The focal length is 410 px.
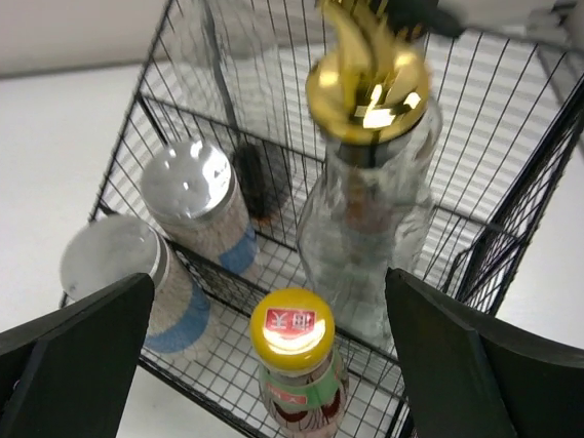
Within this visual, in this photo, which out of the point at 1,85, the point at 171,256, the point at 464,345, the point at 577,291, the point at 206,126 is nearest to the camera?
the point at 464,345

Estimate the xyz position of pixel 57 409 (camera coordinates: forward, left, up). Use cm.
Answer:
(8.5, 5.1, -4.1)

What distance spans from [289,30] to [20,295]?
1.547ft

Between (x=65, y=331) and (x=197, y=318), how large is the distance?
0.20 metres

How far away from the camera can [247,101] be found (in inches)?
10.18

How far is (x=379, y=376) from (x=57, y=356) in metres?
0.30

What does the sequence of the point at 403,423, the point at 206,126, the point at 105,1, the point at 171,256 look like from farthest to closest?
the point at 105,1
the point at 403,423
the point at 206,126
the point at 171,256

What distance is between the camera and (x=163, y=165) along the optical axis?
0.814 feet

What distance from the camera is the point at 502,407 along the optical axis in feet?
0.23

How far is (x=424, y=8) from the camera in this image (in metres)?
0.15

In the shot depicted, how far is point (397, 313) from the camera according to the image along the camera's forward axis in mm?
135

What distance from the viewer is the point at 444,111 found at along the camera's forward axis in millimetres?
486

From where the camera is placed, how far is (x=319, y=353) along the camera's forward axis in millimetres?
170

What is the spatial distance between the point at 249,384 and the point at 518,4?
60.5 cm

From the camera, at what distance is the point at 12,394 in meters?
0.07

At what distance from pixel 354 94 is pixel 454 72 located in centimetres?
46.3

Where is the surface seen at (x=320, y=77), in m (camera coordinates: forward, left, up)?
(0.123, -0.009, 0.042)

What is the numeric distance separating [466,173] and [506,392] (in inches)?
16.14

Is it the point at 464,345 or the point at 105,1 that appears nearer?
the point at 464,345

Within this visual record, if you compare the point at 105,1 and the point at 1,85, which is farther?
the point at 1,85

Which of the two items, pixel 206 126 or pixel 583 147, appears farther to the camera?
pixel 583 147

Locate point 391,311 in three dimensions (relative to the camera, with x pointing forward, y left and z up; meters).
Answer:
(0.142, -0.035, -0.032)

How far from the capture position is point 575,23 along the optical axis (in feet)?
1.84
